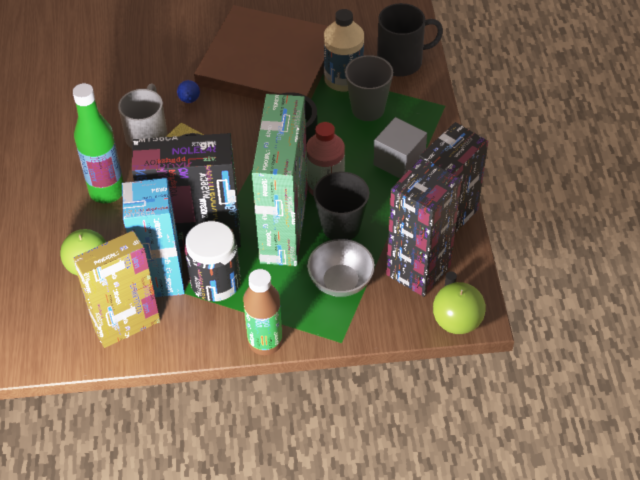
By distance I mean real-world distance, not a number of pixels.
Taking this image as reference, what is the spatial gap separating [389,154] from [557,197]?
1074mm

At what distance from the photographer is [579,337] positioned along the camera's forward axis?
2633 mm

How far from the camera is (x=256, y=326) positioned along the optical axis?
168.2 centimetres

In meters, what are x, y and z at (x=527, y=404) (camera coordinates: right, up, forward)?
(0.450, -0.356, 2.530)

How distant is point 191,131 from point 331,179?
11.34 inches

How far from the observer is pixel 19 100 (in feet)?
6.80

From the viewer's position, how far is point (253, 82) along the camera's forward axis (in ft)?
6.73

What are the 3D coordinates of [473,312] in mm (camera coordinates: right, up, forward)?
(225, -106, 1711)

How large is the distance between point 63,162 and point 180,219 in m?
0.30

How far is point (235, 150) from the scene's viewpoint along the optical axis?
1.99 m

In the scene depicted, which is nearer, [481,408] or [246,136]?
[246,136]

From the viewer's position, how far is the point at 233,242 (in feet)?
5.69

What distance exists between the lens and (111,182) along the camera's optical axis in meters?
1.89

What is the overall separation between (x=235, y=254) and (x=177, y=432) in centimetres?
86.7

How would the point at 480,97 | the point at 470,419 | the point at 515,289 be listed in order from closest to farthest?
the point at 470,419 < the point at 515,289 < the point at 480,97

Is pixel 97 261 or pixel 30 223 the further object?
pixel 30 223

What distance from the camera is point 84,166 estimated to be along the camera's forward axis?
1.86 metres
